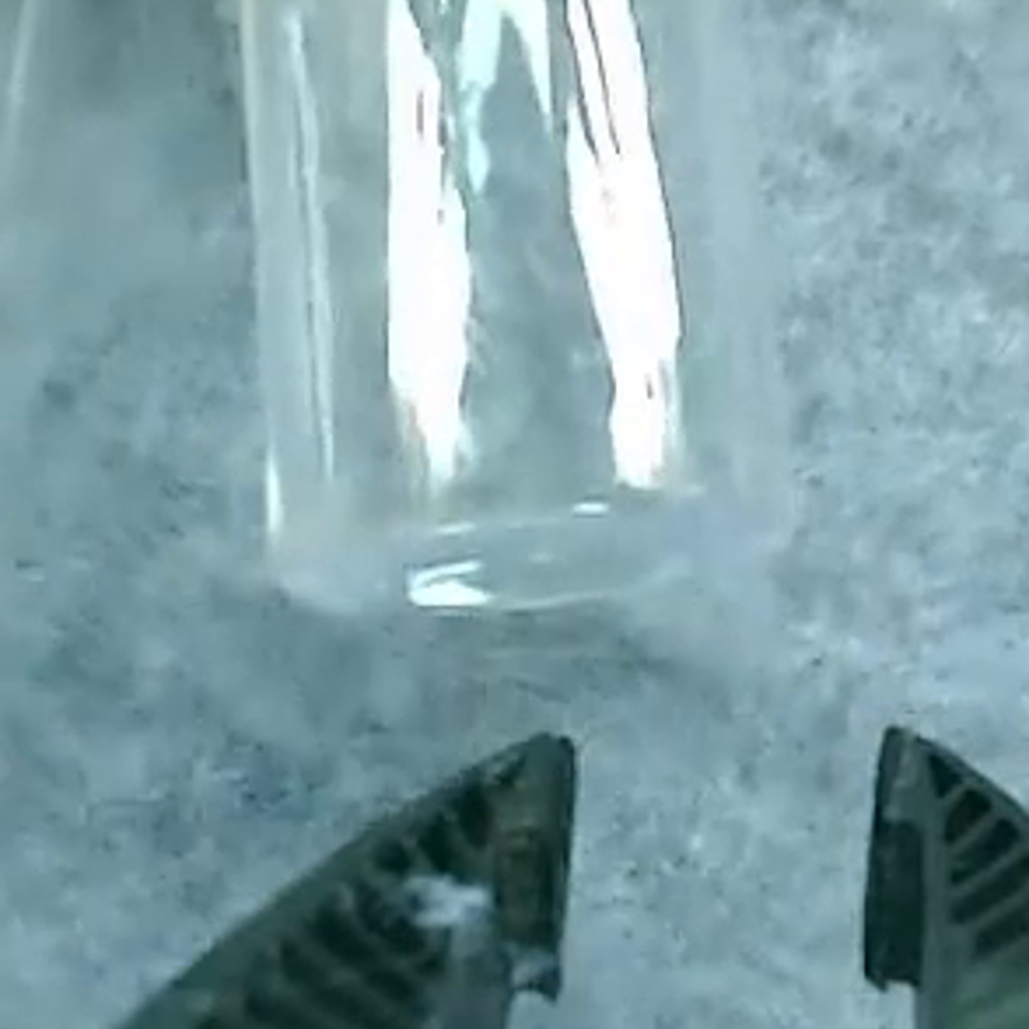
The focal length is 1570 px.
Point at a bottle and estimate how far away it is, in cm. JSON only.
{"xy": [523, 400], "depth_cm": 15.0}
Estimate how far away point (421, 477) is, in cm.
14.7
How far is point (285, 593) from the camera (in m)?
0.143
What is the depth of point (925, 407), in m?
0.156
